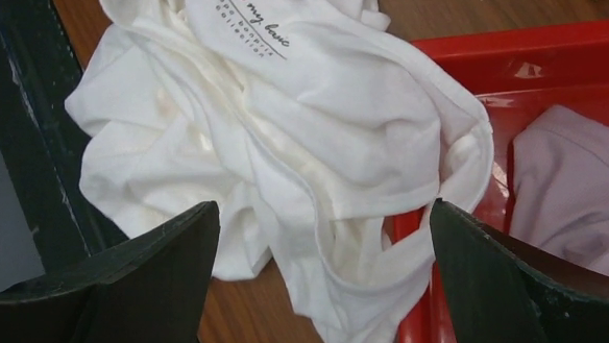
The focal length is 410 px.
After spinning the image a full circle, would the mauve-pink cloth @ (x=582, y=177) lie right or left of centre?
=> Right
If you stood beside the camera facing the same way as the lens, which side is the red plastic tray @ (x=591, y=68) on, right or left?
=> Right
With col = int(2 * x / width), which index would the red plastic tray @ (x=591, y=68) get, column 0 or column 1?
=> Column 1
